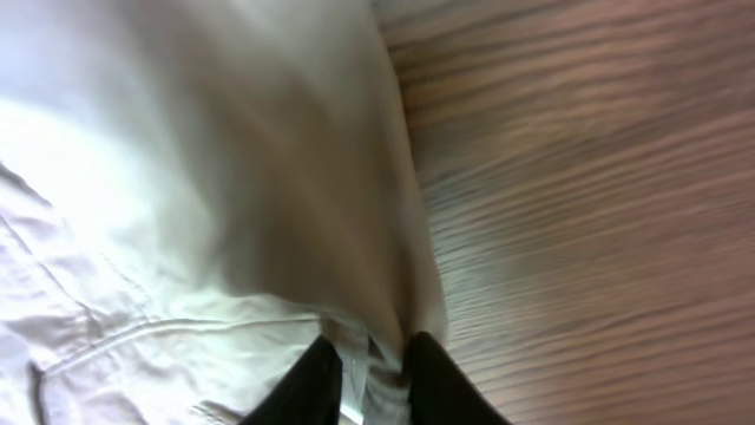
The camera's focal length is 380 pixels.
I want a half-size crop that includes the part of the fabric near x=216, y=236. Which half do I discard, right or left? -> right
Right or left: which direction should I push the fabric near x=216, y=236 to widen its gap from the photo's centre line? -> left
